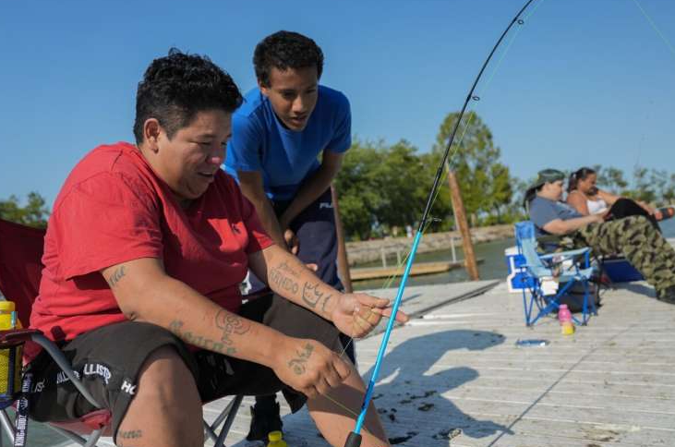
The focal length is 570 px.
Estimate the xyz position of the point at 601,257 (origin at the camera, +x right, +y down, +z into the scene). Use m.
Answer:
(2.40, 0.31, 5.26)

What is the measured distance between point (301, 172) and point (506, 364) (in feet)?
5.61

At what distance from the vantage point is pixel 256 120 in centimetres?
262

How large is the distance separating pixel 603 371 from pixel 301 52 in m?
2.24

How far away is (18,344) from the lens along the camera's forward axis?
51.4 inches

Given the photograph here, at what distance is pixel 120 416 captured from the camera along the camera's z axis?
1.23m

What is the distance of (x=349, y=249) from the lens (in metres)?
30.9

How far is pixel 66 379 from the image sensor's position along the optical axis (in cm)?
138

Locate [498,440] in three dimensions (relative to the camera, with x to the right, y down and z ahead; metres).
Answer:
(0.63, 0.85, 2.26)

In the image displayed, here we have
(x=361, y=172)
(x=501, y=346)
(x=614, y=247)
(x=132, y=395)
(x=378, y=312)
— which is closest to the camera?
(x=132, y=395)

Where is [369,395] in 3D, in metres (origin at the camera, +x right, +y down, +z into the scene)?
(0.09, 0.46, 1.53)

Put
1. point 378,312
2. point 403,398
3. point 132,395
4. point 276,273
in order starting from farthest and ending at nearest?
point 403,398
point 276,273
point 378,312
point 132,395

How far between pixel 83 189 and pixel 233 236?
487mm

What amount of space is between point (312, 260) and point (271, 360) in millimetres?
1543

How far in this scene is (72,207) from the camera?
1.41 meters

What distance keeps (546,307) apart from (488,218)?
135 feet

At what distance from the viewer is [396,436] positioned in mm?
2449

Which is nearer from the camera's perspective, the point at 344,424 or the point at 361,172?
the point at 344,424

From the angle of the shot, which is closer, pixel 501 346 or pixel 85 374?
pixel 85 374

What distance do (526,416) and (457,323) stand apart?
2.45 meters

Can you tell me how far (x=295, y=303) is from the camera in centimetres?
184

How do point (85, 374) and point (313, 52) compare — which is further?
point (313, 52)

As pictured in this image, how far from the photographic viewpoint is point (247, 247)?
1.96m
